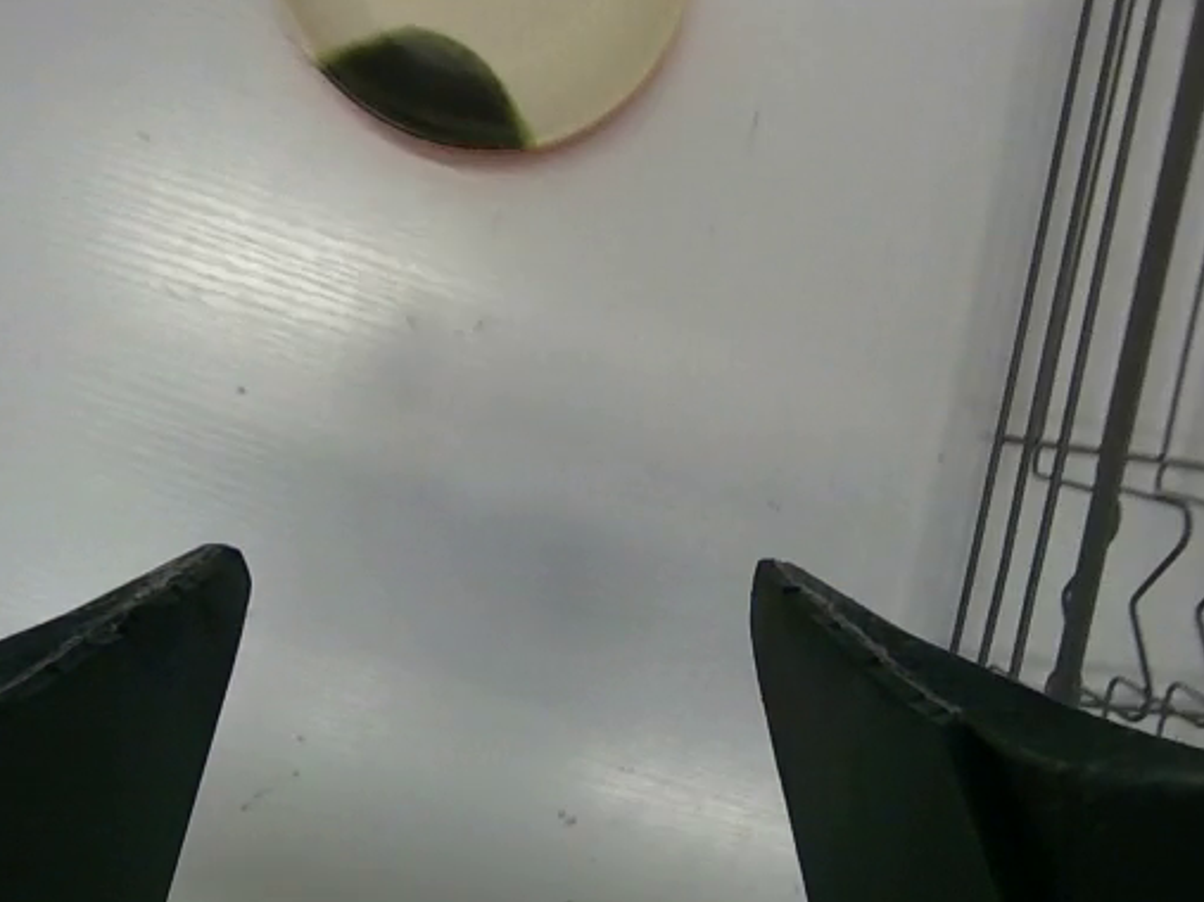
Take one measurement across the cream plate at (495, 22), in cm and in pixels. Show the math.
Real size: about 14.4 cm
Edge pixels: (295, 21), (677, 21)
Apparent size = 677 - 295 = 382 px
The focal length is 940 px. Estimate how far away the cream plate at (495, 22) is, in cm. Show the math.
Depth = focal length * real size / apparent size = 940 * 14.4 / 382 = 35.4 cm
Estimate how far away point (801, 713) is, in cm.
12.0
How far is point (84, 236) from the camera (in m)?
0.342
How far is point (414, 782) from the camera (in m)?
0.387
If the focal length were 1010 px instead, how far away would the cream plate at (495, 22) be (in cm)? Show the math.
Depth = focal length * real size / apparent size = 1010 * 14.4 / 382 = 38.1 cm
